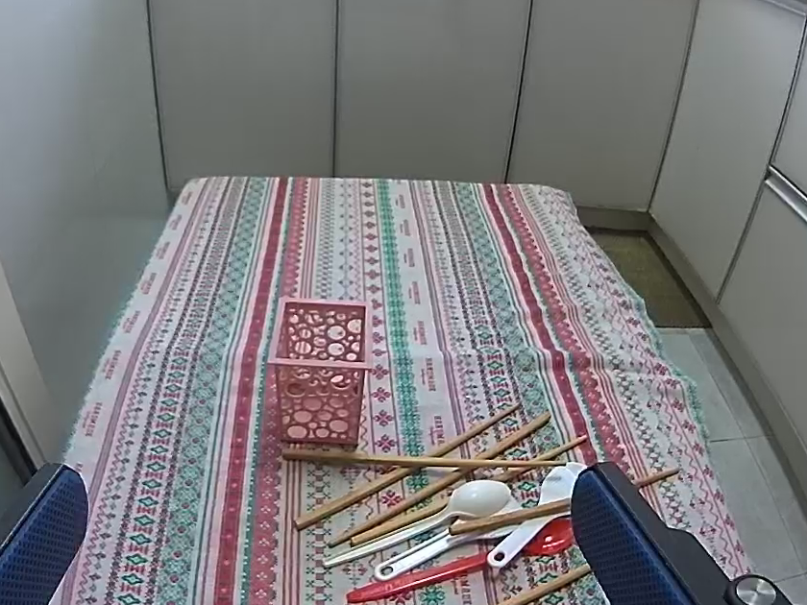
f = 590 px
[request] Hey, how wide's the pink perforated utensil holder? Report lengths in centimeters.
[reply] Roughly 7.3 centimetres.
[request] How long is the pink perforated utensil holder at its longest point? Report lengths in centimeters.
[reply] Roughly 12.2 centimetres.
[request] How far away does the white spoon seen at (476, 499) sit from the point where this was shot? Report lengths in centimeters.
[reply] Roughly 43.8 centimetres.
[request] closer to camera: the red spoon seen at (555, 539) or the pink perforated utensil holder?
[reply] The red spoon.
